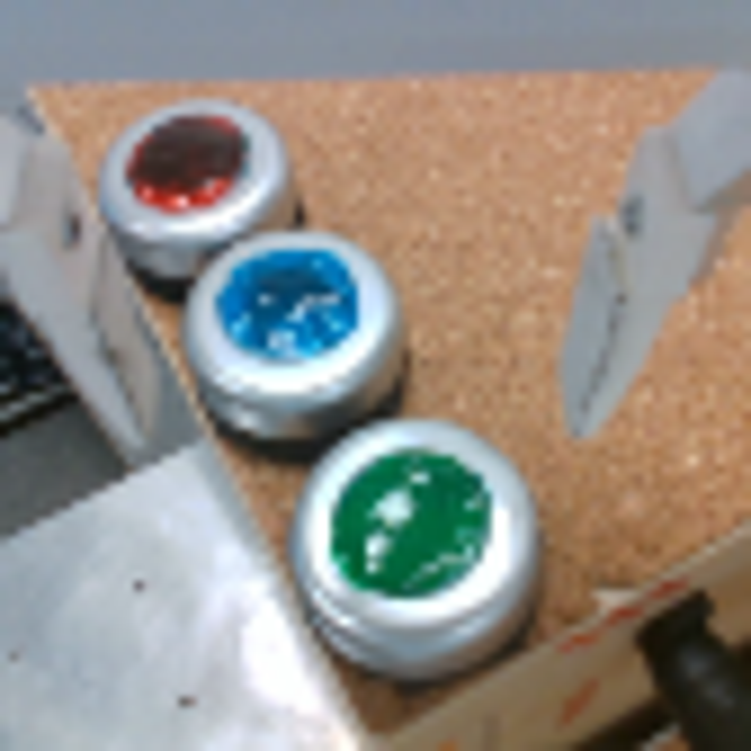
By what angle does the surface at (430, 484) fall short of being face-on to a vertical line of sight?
About 5 deg
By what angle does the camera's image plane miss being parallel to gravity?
About 57 deg
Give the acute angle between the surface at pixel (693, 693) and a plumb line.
About 51 deg
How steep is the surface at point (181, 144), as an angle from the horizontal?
About 3 deg
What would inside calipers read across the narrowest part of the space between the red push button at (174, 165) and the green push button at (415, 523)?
About 11.0 cm
